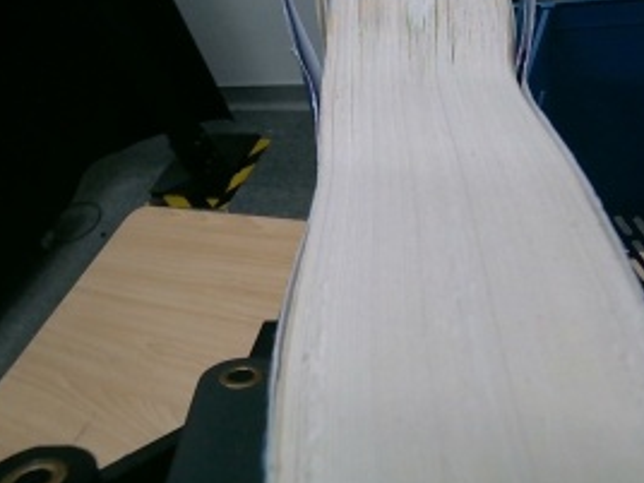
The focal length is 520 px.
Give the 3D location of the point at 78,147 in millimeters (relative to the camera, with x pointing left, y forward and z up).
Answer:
(743, 1695, 287)

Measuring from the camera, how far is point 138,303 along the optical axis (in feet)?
1.981

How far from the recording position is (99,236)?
177.8cm

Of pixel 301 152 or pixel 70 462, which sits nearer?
pixel 70 462

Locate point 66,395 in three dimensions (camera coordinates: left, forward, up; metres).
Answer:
(0.257, 0.552, -0.157)

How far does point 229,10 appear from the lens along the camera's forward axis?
5.488ft

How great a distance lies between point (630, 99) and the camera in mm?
241

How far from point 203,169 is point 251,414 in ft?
5.710

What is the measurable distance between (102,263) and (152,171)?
1.304 metres

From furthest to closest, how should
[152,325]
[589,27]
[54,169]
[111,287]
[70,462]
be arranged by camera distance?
1. [54,169]
2. [111,287]
3. [152,325]
4. [589,27]
5. [70,462]

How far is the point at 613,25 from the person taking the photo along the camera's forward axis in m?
0.220

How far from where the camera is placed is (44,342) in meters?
0.615

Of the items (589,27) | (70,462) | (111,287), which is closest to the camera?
(70,462)

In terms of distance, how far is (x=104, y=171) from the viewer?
1995mm

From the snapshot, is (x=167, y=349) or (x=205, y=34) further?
(x=205, y=34)

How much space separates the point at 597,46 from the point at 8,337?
5.751 feet

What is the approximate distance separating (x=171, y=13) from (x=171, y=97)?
0.745ft

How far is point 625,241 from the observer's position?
0.310m

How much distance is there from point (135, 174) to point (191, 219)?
1.370 metres

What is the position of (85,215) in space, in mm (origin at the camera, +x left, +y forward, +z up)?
(799, 1870, 88)

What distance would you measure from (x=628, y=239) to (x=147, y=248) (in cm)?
53.5

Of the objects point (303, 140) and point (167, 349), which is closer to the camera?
point (167, 349)

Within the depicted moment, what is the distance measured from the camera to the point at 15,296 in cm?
170.5
